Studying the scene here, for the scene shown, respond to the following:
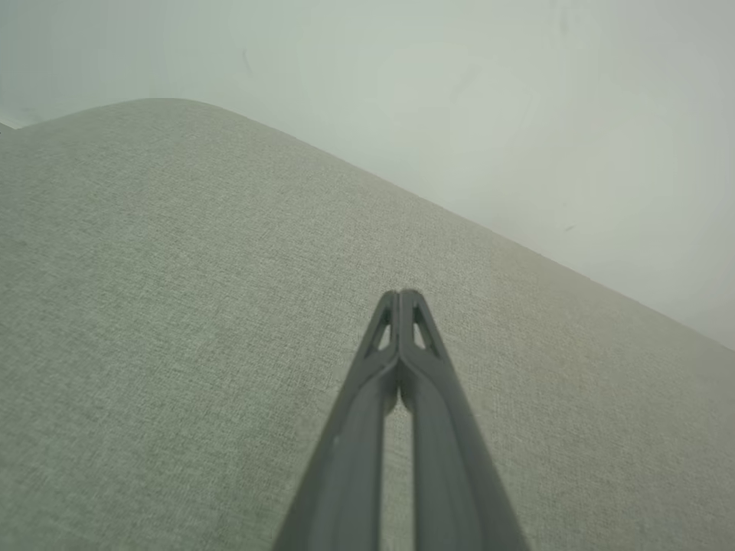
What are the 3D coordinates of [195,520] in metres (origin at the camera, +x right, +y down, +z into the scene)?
(-0.066, 0.094, 0.139)

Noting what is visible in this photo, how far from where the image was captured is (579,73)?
1.673ft

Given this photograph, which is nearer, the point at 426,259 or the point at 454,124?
the point at 426,259

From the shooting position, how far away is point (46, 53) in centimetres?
63.4

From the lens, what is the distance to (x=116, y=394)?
0.535 feet

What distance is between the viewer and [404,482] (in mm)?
177

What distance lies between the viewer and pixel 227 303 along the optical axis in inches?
8.63

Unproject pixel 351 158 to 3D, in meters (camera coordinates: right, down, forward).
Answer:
(-0.025, -0.196, 0.633)

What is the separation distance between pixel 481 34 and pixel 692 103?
324mm

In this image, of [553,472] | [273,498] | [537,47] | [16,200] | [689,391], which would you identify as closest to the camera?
[273,498]

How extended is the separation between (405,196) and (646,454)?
333 millimetres

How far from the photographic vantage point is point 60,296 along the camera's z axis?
18.9 centimetres

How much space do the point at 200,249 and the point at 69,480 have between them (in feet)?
0.469

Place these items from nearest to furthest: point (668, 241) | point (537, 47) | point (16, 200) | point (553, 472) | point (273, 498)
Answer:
1. point (273, 498)
2. point (553, 472)
3. point (16, 200)
4. point (537, 47)
5. point (668, 241)

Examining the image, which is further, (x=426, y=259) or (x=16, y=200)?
(x=426, y=259)

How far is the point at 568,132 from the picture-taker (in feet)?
1.804

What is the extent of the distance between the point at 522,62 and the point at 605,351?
0.426 m

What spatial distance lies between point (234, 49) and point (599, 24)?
526mm

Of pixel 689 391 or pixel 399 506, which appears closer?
pixel 399 506

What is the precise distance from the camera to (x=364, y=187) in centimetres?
41.3

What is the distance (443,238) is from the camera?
1.233 ft

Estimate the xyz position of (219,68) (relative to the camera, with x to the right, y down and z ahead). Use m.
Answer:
(-0.231, -0.324, 0.600)

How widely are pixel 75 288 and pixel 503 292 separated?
307 mm
